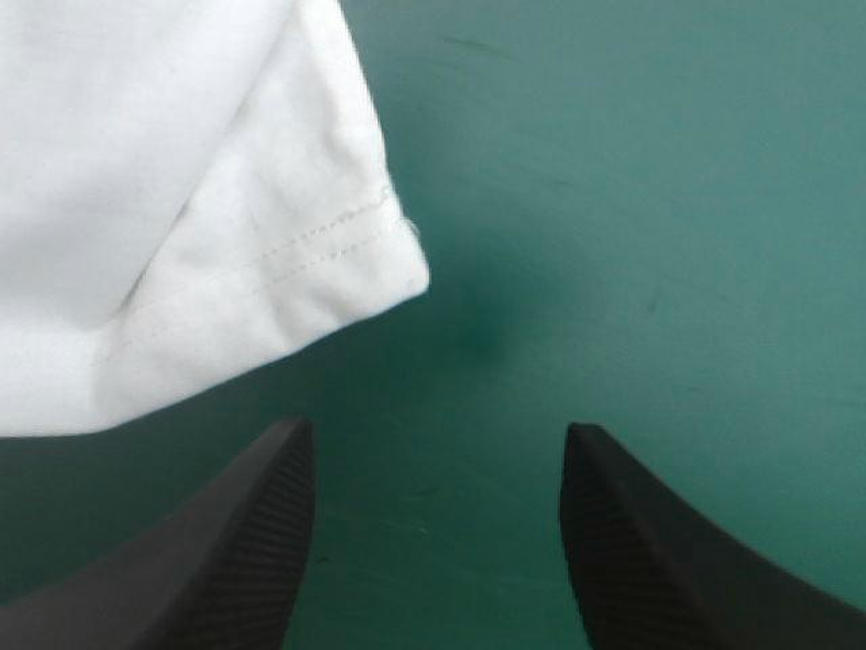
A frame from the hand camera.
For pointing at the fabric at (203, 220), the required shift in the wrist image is up.
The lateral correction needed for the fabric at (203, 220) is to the left.
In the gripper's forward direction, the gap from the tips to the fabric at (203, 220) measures 3 cm.
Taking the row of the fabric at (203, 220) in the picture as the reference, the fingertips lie below it.
